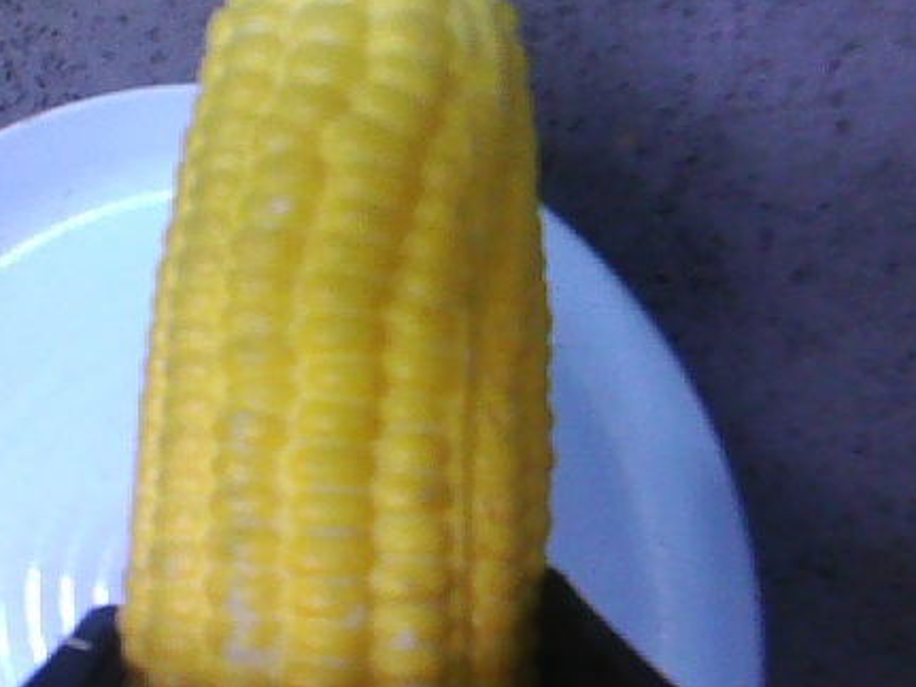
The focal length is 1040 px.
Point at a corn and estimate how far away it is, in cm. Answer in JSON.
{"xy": [345, 500], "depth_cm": 9.2}
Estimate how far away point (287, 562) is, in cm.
9.2
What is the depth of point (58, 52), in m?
0.21
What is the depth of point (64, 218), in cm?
20.2
